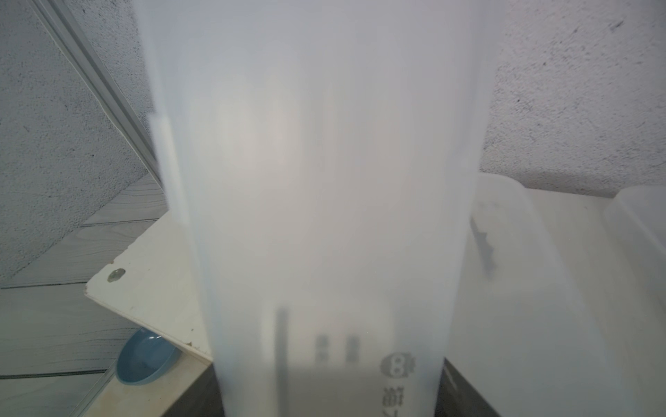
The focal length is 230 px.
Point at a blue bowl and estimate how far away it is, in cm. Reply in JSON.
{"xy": [149, 355], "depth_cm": 45.9}
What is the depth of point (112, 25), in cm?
34.5
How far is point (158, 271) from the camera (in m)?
0.19
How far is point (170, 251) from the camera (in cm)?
20.5
